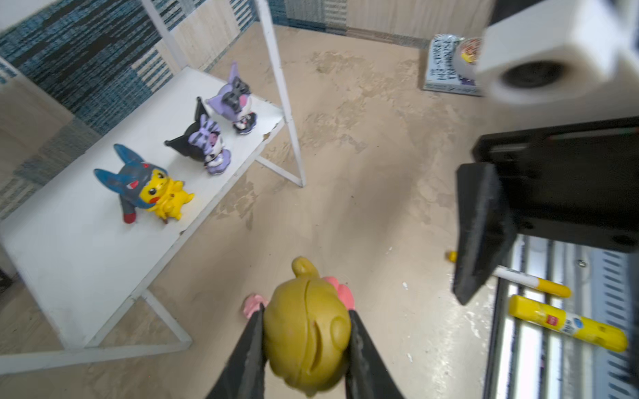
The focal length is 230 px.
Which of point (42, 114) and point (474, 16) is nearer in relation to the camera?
point (42, 114)

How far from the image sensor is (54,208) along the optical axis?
244 millimetres

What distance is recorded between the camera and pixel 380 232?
0.37 m

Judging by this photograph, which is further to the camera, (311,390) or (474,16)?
(474,16)

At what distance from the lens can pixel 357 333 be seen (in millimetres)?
79

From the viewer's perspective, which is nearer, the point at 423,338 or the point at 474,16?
the point at 423,338

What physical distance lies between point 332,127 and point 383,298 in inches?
12.31

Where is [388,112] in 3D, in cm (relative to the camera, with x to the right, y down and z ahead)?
(14.2, -17.0, 48.0)

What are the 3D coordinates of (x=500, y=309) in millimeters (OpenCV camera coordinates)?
(238, 136, 319)

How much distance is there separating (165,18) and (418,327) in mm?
737

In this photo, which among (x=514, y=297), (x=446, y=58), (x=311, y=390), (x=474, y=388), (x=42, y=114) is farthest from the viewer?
(x=446, y=58)

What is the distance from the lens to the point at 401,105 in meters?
0.48

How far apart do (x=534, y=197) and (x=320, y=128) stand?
0.38 meters

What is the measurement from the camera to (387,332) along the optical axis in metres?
0.32

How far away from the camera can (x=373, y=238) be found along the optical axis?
0.37 metres

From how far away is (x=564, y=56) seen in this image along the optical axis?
0.08 metres

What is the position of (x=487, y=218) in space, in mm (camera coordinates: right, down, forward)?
(108, 11, 154)

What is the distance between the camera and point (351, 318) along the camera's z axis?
0.09m

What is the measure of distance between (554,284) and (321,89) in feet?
1.65

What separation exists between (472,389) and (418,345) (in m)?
0.07

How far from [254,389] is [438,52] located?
62.4 centimetres

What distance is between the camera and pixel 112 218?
0.23m

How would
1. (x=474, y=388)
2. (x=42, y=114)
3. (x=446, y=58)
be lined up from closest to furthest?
(x=474, y=388)
(x=42, y=114)
(x=446, y=58)
